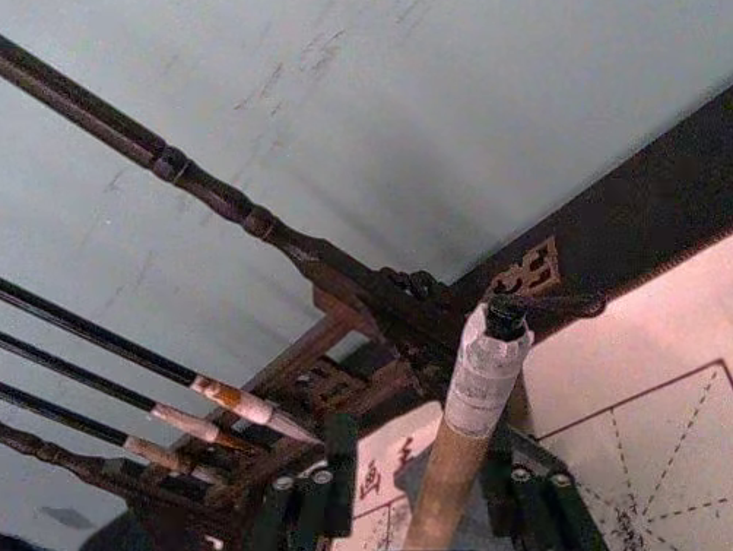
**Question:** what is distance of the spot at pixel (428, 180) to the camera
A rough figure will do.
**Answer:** Approx. 36 centimetres

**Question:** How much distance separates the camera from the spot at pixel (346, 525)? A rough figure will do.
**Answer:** Approx. 13 centimetres

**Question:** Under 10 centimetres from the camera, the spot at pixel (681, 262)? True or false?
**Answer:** False

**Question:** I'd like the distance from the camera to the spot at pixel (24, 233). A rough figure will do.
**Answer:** Approx. 42 centimetres

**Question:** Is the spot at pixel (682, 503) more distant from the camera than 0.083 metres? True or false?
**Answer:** True

